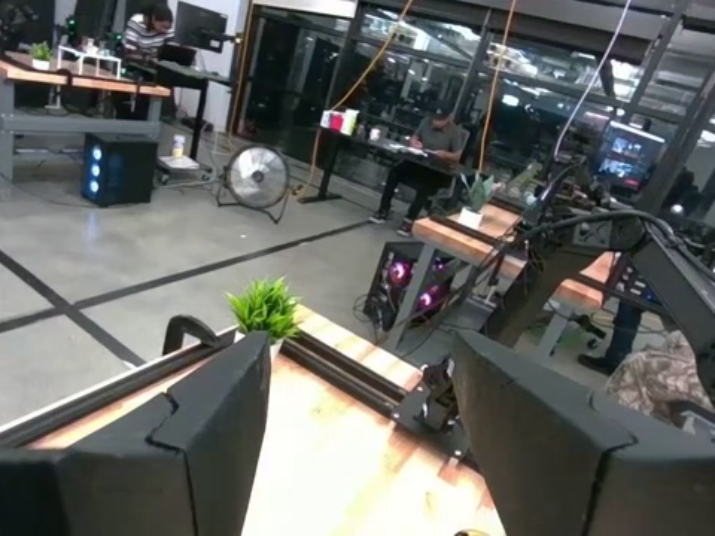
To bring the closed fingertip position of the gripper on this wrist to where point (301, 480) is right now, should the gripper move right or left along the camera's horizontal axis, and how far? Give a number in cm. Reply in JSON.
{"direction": "left", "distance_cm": 8.0}

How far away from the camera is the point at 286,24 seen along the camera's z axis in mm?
5435

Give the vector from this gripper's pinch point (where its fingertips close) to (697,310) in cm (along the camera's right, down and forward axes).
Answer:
(32.1, 2.0, 37.0)

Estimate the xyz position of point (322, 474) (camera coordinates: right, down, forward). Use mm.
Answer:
(-51, 294, 680)

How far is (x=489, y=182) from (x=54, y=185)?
11.901 ft

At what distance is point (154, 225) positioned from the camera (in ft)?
12.65

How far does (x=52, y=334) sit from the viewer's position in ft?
7.26

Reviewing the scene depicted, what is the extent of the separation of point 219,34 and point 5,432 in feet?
16.74

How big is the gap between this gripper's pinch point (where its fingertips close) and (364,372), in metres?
0.85

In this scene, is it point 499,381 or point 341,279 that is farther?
point 341,279

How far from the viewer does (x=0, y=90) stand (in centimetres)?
312.0

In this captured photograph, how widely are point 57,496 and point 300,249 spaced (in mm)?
4316

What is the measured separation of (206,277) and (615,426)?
3.37 m

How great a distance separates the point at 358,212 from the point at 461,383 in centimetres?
570.3

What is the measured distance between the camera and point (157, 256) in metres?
3.33

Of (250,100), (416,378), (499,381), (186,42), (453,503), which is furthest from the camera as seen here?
(250,100)

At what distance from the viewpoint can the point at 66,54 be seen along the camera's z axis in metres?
3.37

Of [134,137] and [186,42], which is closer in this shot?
[134,137]

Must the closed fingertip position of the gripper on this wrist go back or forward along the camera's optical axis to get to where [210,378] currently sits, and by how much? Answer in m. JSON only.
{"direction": "back", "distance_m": 0.032}

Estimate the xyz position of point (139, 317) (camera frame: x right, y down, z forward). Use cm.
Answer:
(-120.8, 27.6, 257.1)

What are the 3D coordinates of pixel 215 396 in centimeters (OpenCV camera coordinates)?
(-2.2, 1.9, 7.1)

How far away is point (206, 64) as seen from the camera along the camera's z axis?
5.02 meters

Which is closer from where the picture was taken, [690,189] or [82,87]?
[82,87]

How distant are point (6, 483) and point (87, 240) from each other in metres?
3.72

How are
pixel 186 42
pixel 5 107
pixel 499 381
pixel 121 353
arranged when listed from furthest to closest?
pixel 186 42
pixel 5 107
pixel 121 353
pixel 499 381

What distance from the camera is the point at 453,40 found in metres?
4.90

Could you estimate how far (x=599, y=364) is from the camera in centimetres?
359.8
